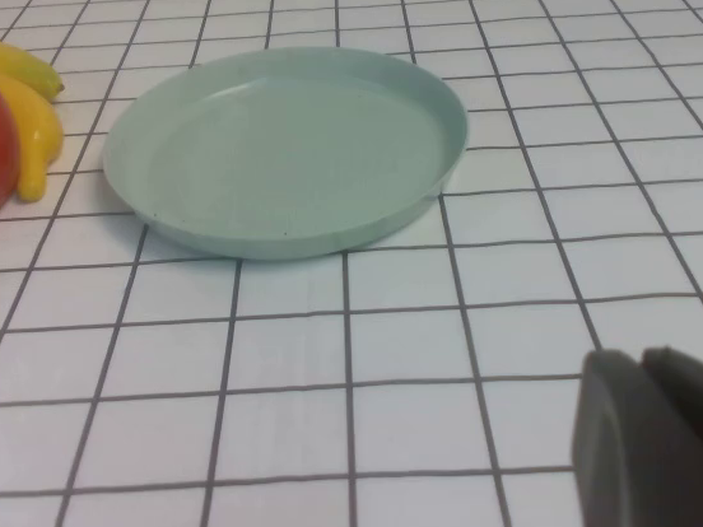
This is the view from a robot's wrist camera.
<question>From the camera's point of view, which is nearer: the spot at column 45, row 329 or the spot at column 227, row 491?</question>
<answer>the spot at column 227, row 491</answer>
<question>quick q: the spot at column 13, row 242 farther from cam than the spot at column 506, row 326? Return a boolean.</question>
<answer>true</answer>
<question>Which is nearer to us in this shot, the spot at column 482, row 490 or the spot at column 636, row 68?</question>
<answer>the spot at column 482, row 490</answer>
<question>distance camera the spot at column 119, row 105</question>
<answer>about 0.472 m</answer>
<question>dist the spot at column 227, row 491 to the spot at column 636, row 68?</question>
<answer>about 0.365 m</answer>
